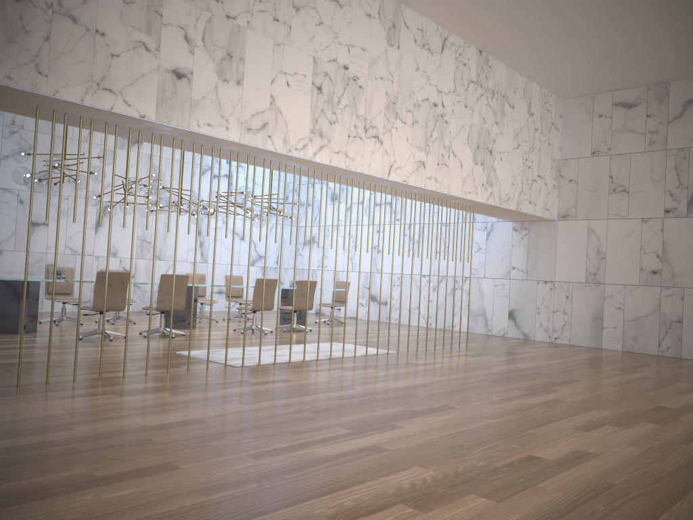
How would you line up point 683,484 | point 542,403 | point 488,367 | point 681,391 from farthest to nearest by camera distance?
1. point 488,367
2. point 681,391
3. point 542,403
4. point 683,484

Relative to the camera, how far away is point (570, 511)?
301 cm

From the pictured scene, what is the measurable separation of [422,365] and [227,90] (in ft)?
13.7

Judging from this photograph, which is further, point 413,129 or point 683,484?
point 413,129

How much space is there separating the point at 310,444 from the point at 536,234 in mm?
9794

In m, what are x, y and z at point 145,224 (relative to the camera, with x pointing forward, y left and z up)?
(14.30, 4.80, 0.85)

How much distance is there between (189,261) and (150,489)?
12623mm

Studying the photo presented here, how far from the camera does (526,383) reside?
22.7ft

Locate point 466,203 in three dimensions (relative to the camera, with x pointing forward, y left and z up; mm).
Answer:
(10458, -2093, 985)

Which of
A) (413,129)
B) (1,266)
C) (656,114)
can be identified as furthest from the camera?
(1,266)

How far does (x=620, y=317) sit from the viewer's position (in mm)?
11345

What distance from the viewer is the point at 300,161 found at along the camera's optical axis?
742 centimetres

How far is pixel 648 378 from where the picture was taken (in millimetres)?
7847

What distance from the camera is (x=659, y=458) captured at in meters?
4.09

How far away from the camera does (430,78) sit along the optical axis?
900cm

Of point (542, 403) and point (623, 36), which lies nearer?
point (542, 403)

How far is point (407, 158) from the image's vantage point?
340 inches

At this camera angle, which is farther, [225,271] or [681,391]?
[225,271]

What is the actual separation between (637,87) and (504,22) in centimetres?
406

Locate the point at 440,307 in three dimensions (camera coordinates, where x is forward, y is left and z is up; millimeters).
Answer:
(14142, -2225, -1108)

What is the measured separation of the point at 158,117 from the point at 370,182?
3665mm

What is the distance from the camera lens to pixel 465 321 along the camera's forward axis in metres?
13.7

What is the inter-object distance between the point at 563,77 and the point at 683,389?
630 cm
